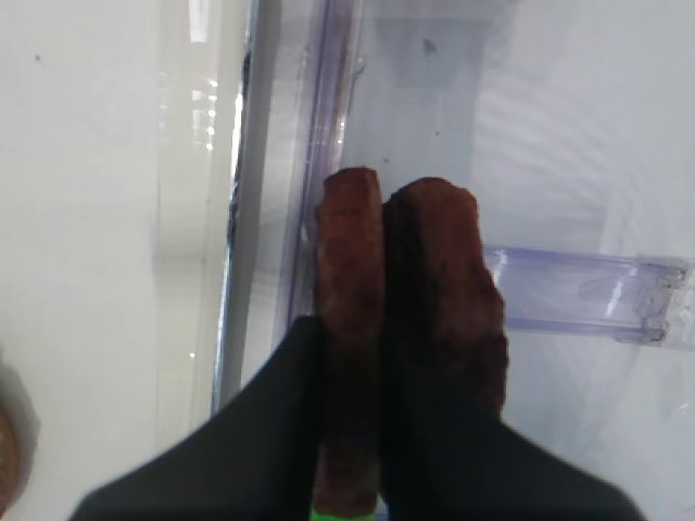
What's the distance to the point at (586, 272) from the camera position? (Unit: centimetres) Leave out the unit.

21.6

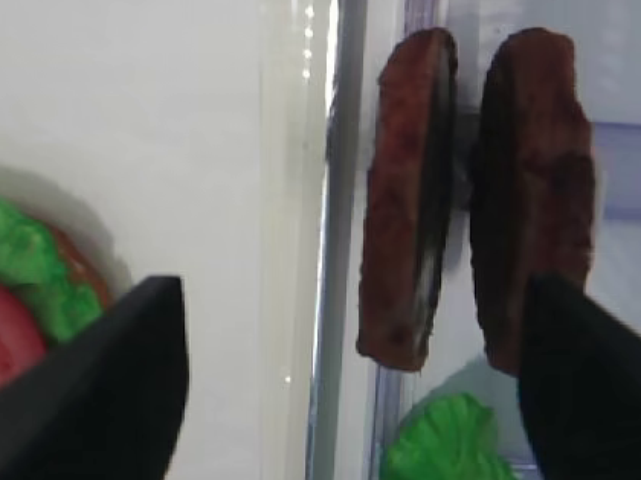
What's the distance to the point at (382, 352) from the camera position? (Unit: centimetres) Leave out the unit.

17.7

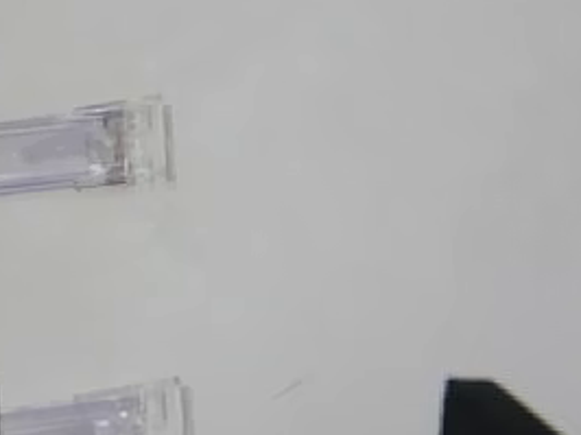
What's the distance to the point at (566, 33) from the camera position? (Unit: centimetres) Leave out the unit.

44.1

